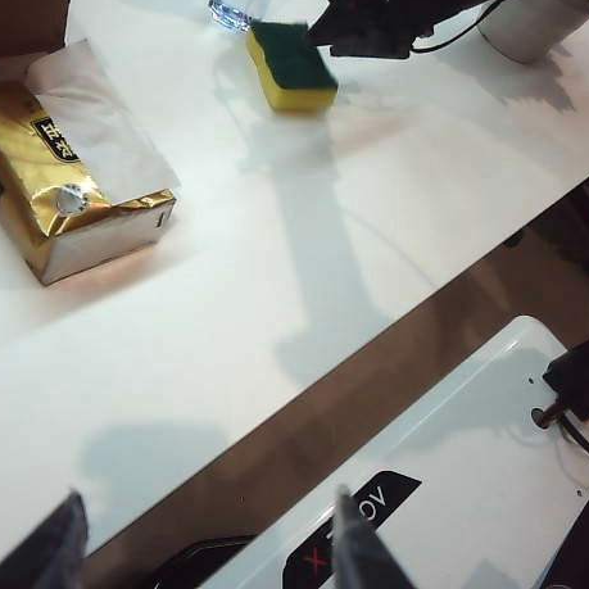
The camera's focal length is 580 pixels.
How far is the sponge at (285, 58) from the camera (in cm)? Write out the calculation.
Physical size ≈ 11.0 cm
Opposite edges: (267, 22), (312, 113)
Size in the image = √((312 − 267)² + (113 − 22)²) = 102 px
Depth = focal length × physical size / size in the image = 580 × 11.0 / 102 = 62.5 cm
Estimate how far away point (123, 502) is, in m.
0.360
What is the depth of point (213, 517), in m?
1.139
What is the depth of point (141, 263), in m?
0.453
